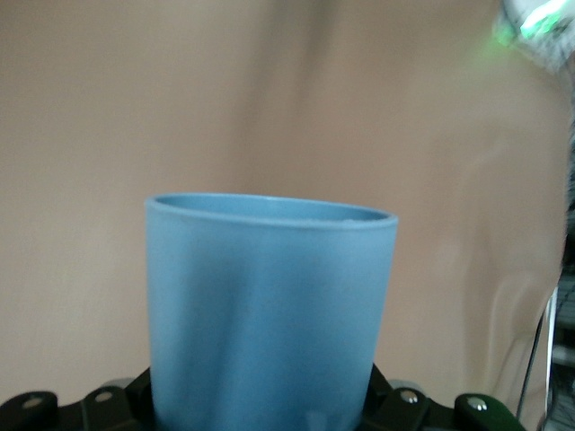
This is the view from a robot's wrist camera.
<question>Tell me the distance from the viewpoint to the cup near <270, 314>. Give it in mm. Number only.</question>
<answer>87</answer>
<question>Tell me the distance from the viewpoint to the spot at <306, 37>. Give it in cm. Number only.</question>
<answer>58.3</answer>
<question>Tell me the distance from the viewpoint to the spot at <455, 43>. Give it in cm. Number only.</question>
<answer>70.1</answer>
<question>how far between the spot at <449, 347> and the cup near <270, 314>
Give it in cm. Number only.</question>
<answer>62.4</answer>
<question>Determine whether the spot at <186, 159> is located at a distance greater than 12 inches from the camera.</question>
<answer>Yes</answer>
